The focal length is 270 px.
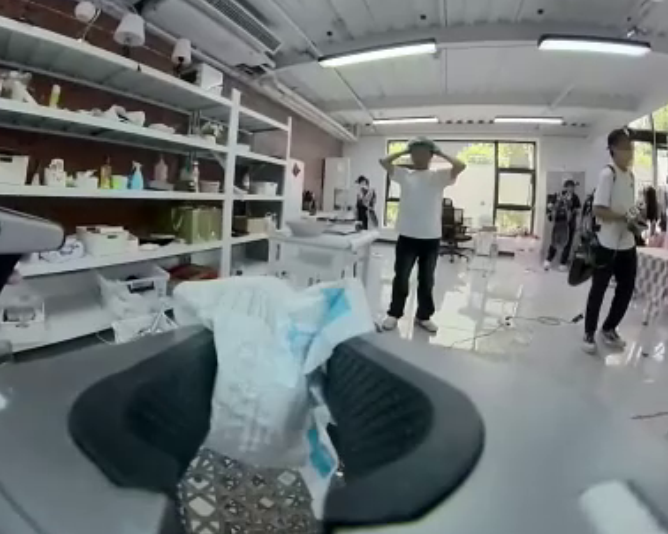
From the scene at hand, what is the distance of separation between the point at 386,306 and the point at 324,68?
322.3 cm

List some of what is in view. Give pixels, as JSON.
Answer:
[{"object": "wad", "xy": [253, 361]}]

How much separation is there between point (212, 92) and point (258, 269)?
194.4cm

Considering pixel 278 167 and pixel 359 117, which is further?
pixel 359 117

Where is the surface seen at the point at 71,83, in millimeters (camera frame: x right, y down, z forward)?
(-1875, -1218, 1023)

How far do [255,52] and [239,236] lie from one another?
1980 mm

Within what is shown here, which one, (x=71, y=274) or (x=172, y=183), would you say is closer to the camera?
(x=71, y=274)

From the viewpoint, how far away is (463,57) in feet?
8.453

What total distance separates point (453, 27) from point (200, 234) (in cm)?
319.5

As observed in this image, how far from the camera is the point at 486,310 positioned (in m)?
2.807

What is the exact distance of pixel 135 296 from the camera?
145.7 cm

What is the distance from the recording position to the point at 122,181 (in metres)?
1.303

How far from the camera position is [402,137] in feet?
16.882

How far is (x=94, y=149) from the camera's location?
1395 millimetres

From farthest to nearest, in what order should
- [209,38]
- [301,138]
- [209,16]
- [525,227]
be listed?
1. [525,227]
2. [301,138]
3. [209,38]
4. [209,16]

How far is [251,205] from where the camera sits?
10.486ft

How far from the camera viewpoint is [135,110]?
1585 mm

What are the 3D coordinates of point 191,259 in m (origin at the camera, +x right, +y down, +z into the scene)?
(-1.478, -0.030, 2.567)
